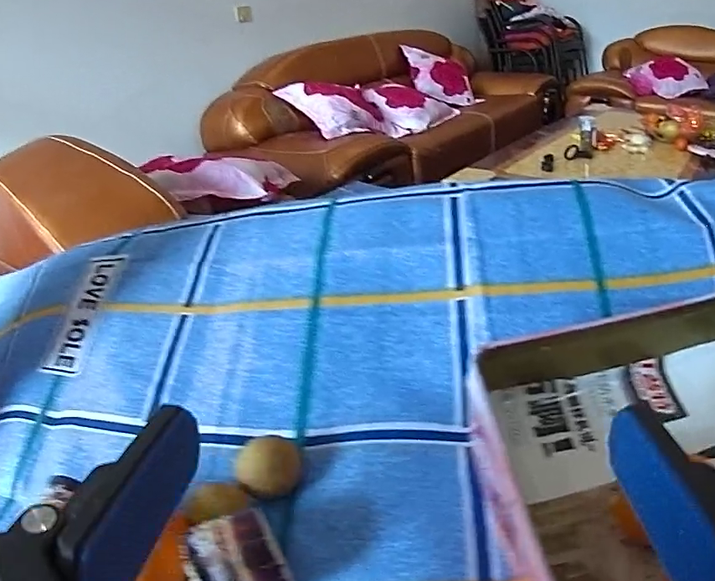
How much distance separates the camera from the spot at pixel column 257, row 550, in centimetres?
15.2 centimetres

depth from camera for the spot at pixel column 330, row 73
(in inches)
98.4 inches

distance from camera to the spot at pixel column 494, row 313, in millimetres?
257 millimetres

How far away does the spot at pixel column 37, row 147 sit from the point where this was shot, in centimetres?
102.5 centimetres

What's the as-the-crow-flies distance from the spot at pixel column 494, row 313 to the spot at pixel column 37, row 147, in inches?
47.0 inches

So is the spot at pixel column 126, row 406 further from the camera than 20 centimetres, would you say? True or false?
true

